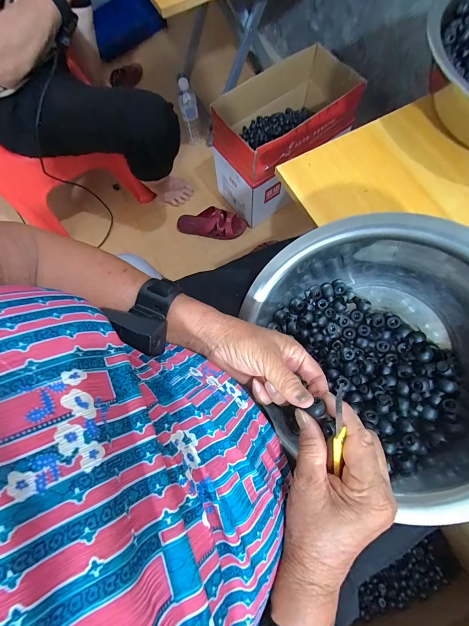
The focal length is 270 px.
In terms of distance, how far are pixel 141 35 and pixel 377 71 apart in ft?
3.581

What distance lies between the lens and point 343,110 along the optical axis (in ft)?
2.441

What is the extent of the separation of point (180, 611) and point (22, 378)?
13.6 centimetres

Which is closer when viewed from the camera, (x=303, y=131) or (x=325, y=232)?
(x=325, y=232)

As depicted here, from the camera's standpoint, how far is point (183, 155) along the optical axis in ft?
3.524

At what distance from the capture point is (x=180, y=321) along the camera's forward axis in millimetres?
277

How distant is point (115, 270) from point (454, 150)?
57.2 cm

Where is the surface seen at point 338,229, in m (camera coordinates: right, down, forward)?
(0.110, -0.088, 0.290)

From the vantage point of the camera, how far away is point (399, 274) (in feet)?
1.065

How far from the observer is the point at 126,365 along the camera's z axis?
0.176 meters

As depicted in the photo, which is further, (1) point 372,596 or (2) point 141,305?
(1) point 372,596

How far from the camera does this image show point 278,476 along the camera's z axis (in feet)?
0.810

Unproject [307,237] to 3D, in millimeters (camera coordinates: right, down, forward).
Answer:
(81, -83, 304)

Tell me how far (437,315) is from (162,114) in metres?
0.578

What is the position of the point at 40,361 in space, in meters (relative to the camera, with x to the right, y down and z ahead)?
(-0.099, 0.025, 0.141)

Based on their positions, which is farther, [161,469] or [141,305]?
[141,305]

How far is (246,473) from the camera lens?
0.209 metres

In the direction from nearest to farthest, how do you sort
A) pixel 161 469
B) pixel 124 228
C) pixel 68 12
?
pixel 161 469, pixel 68 12, pixel 124 228

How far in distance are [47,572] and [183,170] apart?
1.163 m

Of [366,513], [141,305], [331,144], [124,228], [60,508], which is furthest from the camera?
[124,228]

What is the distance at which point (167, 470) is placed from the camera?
156 millimetres

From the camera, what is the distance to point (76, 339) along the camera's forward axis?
0.160 meters

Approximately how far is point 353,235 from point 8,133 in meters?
0.769
